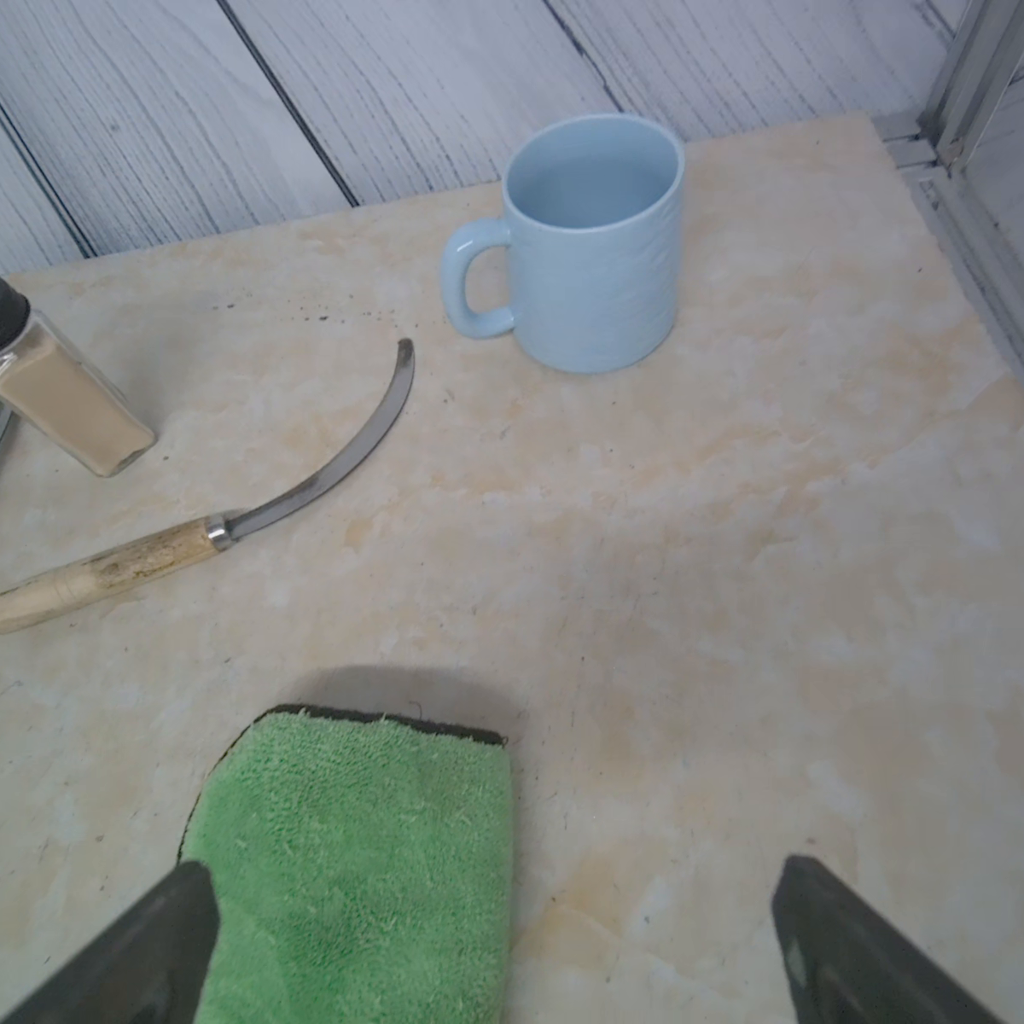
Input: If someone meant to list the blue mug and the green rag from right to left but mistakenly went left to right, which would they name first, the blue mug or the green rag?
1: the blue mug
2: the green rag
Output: 2
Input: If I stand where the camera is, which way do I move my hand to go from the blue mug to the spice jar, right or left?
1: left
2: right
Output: 1
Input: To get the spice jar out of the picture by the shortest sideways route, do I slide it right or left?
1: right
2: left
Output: 2
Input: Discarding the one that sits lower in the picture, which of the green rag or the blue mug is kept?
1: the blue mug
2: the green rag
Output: 1
